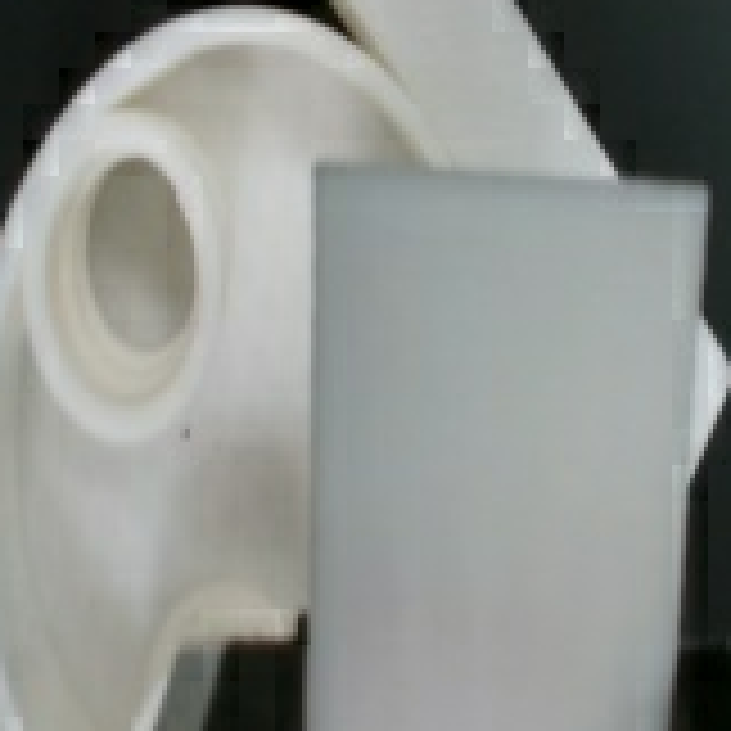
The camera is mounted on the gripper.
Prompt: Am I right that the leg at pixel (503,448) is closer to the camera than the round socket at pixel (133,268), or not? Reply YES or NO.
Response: YES

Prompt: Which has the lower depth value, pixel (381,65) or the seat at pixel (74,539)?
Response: pixel (381,65)

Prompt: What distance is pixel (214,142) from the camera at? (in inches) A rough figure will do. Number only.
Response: 6

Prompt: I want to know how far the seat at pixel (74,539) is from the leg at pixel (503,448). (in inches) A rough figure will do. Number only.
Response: 4

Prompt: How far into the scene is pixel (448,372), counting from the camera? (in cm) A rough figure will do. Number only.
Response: 10

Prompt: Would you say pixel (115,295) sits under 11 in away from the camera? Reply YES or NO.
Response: YES

